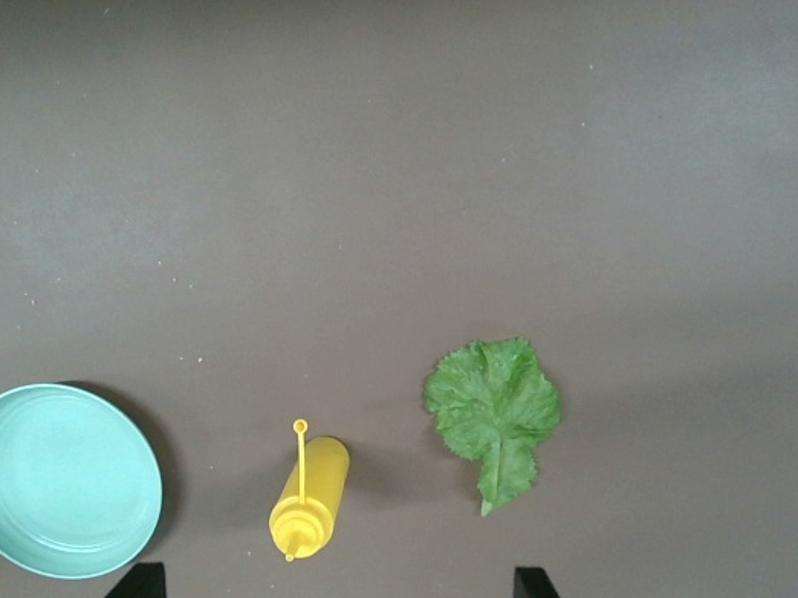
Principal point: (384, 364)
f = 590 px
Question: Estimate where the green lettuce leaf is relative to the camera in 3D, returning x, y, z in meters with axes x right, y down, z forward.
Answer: (0.098, 0.032, 0.544)

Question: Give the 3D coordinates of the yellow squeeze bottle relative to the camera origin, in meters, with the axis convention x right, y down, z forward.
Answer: (-0.039, 0.073, 0.288)

